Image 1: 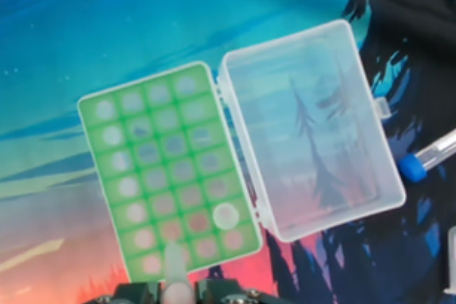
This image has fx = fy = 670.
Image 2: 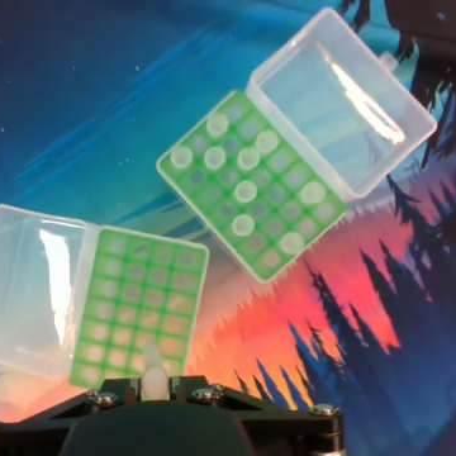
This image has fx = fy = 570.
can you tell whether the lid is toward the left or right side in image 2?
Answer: right
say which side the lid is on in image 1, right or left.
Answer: right
